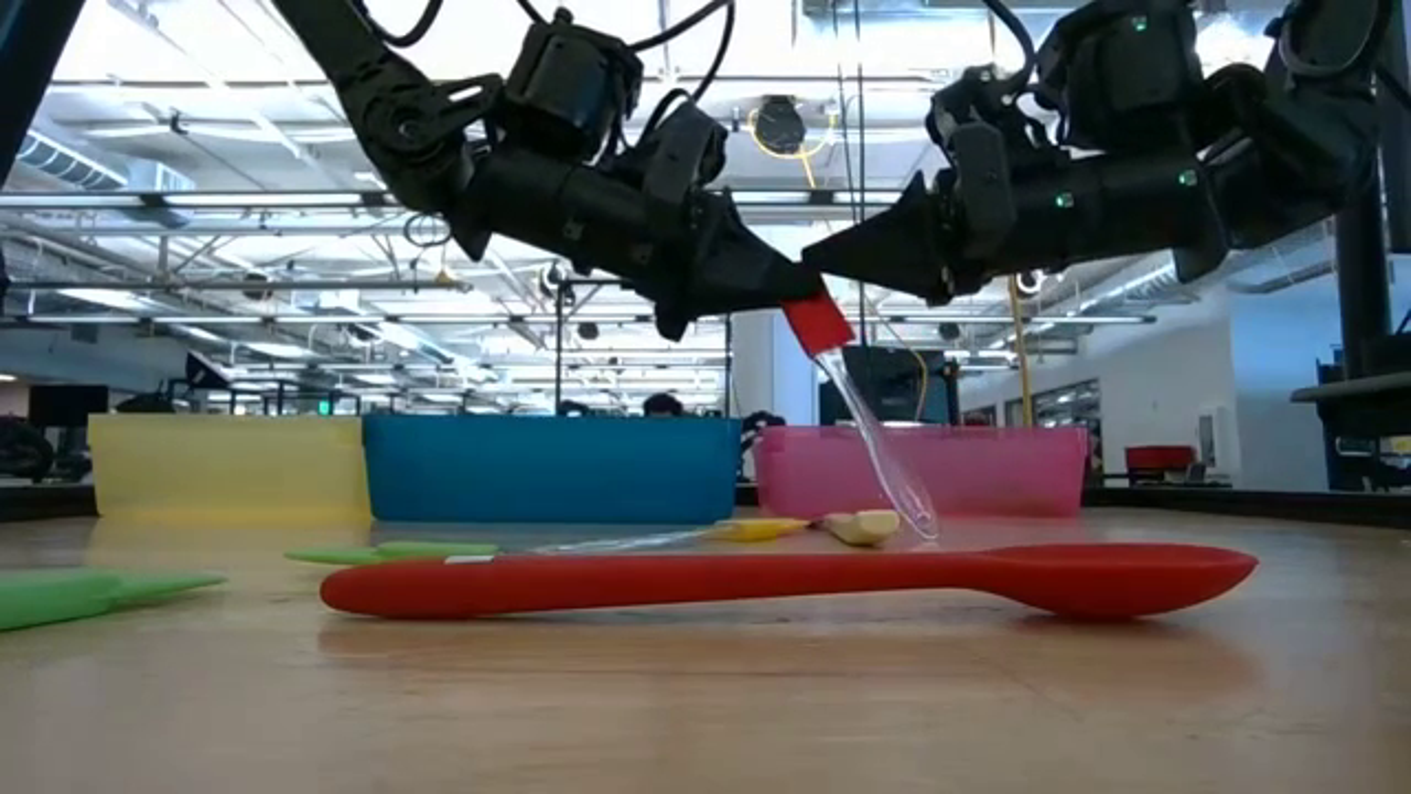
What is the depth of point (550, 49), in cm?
42.7
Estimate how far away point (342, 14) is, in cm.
41.4
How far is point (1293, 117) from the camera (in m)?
0.344
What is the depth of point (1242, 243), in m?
0.394
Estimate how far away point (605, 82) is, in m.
0.430
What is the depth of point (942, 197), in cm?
37.3
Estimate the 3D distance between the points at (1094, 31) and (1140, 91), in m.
0.043
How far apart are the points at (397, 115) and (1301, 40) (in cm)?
48.5
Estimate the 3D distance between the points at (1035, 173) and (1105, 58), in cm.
7.0
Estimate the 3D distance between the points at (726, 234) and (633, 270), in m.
0.056
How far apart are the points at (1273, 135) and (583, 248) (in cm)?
35.4
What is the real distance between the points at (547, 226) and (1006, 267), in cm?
25.7
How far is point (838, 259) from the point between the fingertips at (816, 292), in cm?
2.3
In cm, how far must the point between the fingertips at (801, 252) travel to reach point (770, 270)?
2.8
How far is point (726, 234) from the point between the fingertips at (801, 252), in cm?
4.7
